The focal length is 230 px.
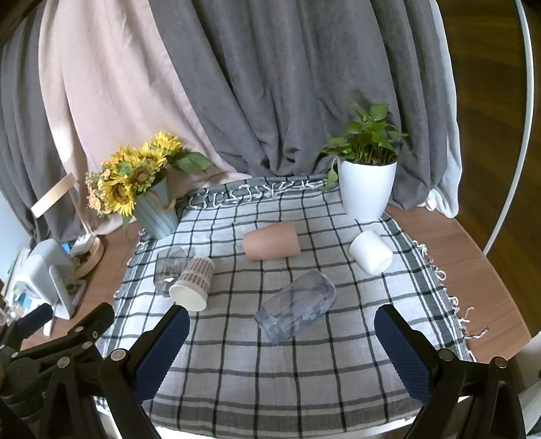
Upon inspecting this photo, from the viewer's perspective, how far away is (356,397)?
0.218m

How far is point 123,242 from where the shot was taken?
0.622m

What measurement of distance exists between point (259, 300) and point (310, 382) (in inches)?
6.83

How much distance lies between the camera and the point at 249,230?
0.551 m

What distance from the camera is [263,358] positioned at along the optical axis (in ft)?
0.968

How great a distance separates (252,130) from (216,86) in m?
0.156

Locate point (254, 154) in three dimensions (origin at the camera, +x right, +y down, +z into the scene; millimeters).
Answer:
(-43, -178, 606)

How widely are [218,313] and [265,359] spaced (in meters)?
0.126

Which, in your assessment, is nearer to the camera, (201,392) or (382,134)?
(201,392)

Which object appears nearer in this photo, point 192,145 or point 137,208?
point 137,208

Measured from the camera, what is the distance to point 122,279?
488 mm

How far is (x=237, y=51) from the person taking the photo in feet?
1.375

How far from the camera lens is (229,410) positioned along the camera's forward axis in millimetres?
229

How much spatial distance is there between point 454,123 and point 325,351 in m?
0.564

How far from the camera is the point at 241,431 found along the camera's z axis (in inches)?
7.94

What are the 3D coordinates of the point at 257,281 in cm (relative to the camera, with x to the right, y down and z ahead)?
(-2.6, 11.7, 42.1)

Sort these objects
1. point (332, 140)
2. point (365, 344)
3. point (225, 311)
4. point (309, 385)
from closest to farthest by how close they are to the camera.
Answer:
point (309, 385)
point (365, 344)
point (225, 311)
point (332, 140)

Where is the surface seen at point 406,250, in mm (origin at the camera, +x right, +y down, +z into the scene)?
(284, 59, 411)

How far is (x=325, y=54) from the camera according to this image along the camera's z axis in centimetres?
44.2

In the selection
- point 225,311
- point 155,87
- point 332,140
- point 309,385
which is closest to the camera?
point 309,385

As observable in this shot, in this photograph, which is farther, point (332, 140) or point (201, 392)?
point (332, 140)

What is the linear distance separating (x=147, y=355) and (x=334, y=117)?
643 millimetres

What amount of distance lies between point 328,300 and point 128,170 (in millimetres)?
476
